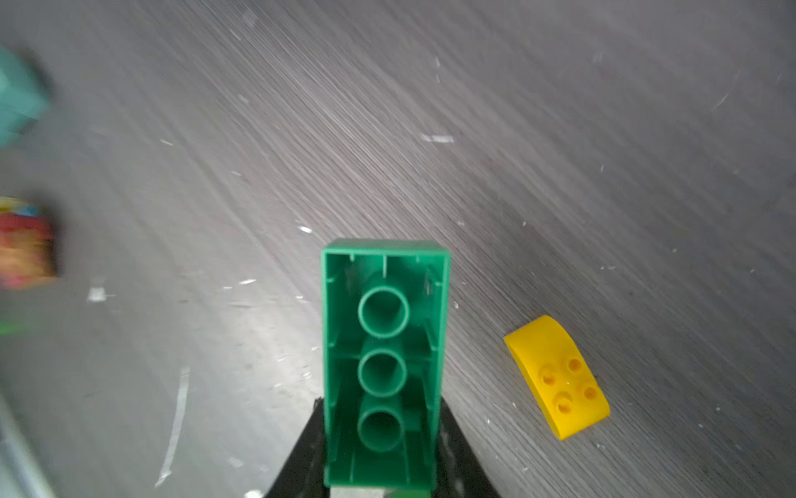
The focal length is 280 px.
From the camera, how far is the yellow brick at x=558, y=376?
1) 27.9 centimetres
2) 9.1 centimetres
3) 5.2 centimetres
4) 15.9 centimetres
4
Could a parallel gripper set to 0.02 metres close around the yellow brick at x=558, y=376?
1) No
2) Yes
1
